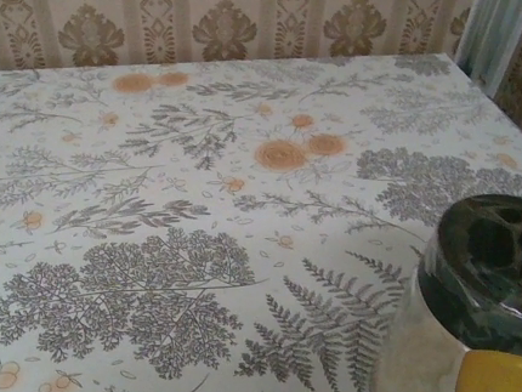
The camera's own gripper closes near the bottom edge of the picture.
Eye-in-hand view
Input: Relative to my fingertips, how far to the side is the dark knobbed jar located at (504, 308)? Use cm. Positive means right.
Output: 8.8
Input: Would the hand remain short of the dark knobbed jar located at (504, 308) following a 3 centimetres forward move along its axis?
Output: Yep
